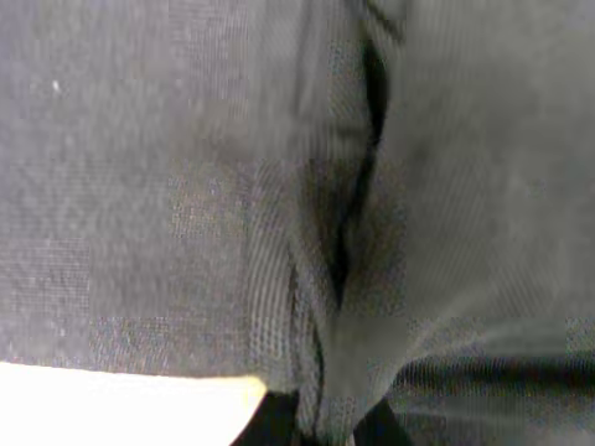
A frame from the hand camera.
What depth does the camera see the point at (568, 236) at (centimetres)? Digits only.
10.9
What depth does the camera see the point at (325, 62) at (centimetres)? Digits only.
9.6
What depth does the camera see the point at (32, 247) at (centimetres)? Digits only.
9.9
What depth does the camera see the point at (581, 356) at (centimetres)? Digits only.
11.3
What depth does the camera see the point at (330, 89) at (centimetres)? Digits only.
9.7
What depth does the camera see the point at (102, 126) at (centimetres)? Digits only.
9.9
